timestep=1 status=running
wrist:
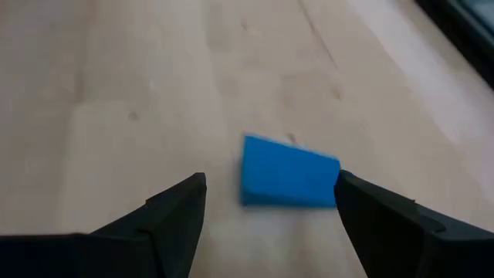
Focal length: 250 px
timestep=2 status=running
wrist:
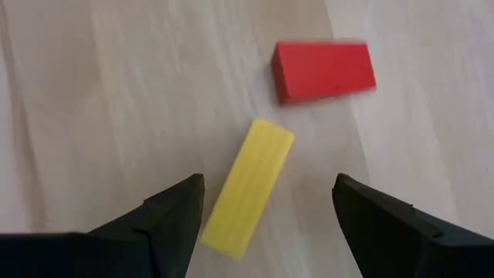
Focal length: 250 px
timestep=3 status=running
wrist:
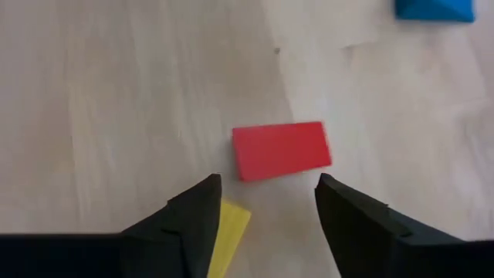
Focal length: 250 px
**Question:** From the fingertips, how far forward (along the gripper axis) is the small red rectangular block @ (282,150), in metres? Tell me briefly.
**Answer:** Close to 0.037 meters.

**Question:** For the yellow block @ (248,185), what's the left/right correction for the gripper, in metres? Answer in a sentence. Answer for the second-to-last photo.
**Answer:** It comes to 0.011 meters to the left.

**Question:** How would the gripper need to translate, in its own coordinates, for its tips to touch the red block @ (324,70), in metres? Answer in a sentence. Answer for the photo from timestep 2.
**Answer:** The red block @ (324,70) is 0.030 meters to the right, 0.043 meters up and 0.043 meters forward.

